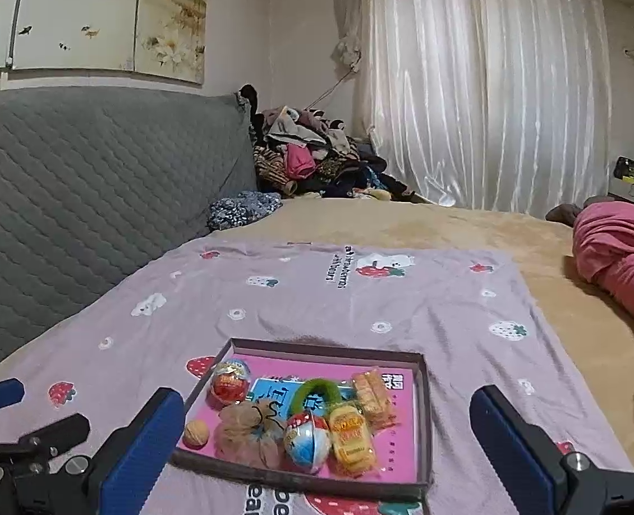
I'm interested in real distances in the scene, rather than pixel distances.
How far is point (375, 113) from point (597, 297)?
2.136 metres

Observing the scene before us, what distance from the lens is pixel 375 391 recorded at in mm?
408

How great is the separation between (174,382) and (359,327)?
32.3 cm

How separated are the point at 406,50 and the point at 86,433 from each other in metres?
2.763

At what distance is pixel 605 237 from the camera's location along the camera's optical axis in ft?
2.092

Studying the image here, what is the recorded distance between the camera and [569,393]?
1.260 feet

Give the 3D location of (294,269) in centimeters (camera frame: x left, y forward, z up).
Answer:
(5.6, 84.2, -2.8)

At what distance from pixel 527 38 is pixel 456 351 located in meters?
2.790

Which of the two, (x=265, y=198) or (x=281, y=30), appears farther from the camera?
(x=281, y=30)

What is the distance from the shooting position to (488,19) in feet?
6.432

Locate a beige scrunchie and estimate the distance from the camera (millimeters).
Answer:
(246, 430), 351 millimeters

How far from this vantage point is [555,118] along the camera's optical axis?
2131mm

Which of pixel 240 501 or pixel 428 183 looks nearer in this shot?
pixel 240 501

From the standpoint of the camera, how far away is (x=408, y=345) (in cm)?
53.0

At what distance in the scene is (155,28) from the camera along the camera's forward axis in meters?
1.190

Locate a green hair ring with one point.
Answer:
(321, 388)

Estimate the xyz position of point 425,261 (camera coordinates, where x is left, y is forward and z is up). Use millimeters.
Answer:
(-286, 879, -7)

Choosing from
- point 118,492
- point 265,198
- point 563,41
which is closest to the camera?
point 118,492

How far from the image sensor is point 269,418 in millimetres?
364

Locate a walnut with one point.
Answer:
[196,433]

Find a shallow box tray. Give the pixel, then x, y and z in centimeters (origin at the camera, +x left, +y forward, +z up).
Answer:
[425, 403], at (-13.9, 39.8, -18.5)
